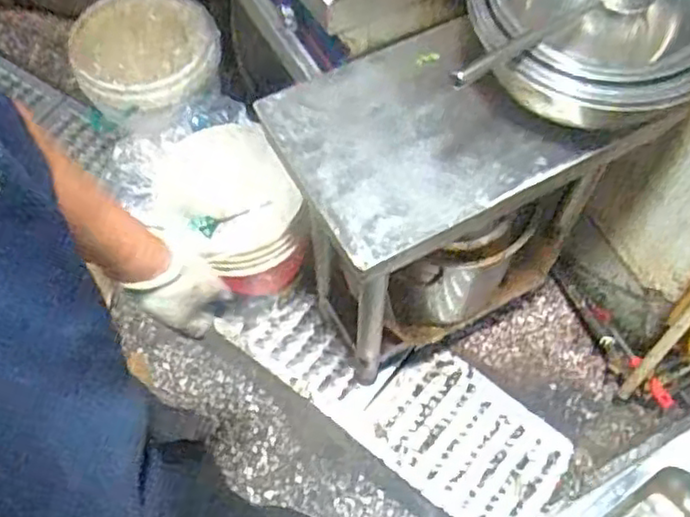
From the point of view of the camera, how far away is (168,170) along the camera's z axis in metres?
1.44

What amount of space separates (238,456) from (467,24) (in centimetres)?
92.6

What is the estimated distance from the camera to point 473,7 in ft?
3.29

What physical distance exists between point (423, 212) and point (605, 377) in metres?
0.83

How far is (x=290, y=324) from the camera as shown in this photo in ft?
5.16

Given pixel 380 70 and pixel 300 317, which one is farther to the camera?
pixel 300 317

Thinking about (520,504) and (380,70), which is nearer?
(380,70)

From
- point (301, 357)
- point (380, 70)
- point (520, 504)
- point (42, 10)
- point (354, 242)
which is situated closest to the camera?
point (354, 242)

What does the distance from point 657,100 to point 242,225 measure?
853 millimetres

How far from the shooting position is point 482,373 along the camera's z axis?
153.1 cm

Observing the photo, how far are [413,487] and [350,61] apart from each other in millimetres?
855

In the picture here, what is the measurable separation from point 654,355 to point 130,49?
4.461 ft

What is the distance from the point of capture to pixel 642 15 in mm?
1069

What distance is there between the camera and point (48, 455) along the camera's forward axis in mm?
358

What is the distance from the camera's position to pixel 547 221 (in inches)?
52.34

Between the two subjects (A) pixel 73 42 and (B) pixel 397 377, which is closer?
(B) pixel 397 377

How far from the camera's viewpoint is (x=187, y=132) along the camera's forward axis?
4.585ft

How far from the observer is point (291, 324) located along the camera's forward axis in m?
1.57

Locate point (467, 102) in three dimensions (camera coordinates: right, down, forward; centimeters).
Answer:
(18.2, -22.7, 102.6)

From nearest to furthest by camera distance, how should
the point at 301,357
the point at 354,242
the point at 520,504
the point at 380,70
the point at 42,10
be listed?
the point at 354,242
the point at 380,70
the point at 520,504
the point at 301,357
the point at 42,10

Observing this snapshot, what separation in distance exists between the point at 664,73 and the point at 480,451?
2.838 feet

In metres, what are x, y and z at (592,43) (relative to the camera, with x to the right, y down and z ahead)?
(0.390, -0.335, 1.092)

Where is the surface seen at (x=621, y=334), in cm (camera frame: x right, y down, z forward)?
(62.2, 17.2, 150.7)
